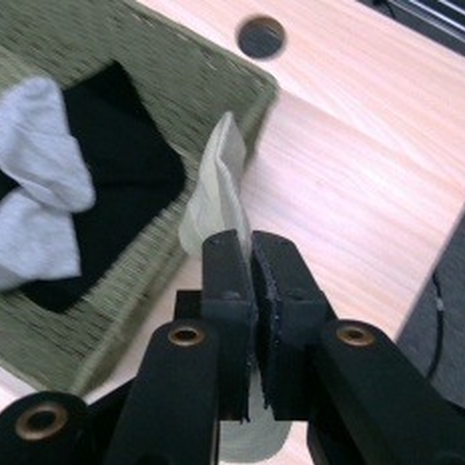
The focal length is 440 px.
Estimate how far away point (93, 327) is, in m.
0.387
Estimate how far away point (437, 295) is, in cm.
100.9
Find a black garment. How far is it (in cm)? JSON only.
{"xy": [131, 159], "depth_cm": 39.8}
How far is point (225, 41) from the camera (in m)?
0.431
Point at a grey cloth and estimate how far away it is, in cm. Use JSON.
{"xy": [31, 241], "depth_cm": 37.2}
